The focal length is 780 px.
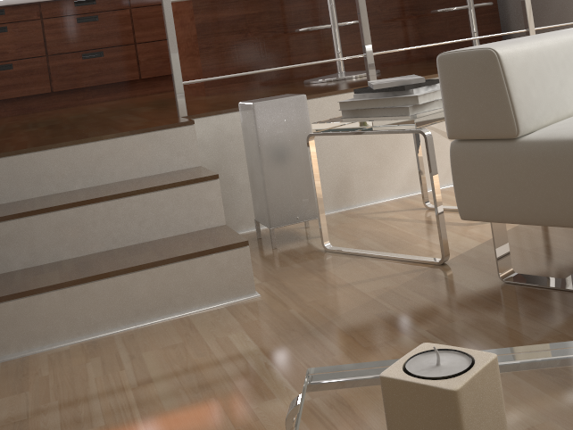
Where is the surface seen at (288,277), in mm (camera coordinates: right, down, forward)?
(7, 169, 2289)

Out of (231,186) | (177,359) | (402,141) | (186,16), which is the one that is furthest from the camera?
(186,16)

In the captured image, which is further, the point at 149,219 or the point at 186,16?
the point at 186,16

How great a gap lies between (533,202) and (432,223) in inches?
37.5

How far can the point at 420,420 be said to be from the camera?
0.60 m

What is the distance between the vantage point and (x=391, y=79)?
2.35 m

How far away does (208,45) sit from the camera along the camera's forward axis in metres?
4.04

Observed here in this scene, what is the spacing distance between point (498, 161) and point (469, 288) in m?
0.38

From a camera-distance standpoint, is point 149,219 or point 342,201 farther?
point 342,201

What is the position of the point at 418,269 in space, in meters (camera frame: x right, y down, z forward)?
(0.35, 0.14, 2.17)

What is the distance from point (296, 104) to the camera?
257 cm

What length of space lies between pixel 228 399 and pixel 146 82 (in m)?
4.37

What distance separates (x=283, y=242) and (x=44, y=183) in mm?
795

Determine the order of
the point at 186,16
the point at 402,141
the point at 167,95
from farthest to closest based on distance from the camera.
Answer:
1. the point at 167,95
2. the point at 186,16
3. the point at 402,141

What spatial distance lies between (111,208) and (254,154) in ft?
1.82

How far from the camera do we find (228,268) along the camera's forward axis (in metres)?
2.13

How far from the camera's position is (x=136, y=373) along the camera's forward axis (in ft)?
5.83

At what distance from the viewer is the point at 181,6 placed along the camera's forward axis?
4.25 meters

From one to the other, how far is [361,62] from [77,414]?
307 cm

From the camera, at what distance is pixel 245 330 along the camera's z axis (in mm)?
1924

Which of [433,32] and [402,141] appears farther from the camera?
[433,32]

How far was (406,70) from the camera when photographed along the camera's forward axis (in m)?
3.72

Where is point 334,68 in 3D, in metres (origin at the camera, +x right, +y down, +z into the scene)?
(0.26, -0.80, 4.27)
